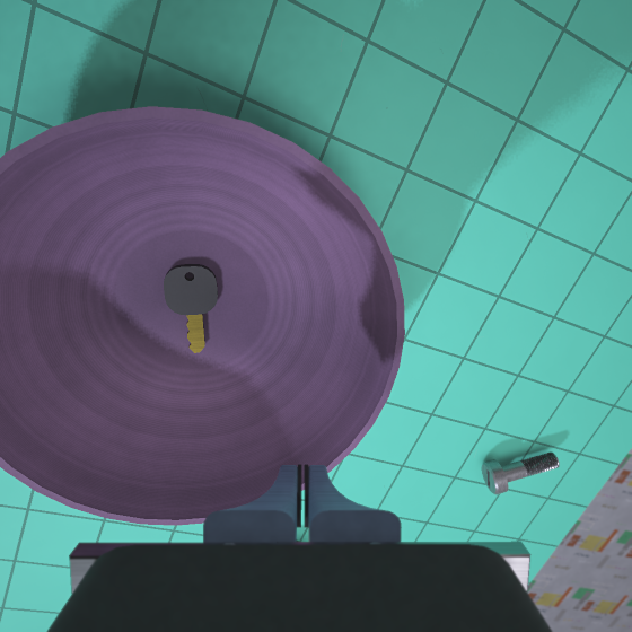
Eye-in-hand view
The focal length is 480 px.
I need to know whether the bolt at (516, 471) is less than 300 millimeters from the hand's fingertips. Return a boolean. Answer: True
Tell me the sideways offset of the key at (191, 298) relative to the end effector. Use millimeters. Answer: Left by 49 millimeters.
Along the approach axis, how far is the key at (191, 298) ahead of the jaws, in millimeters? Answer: 49 millimeters.
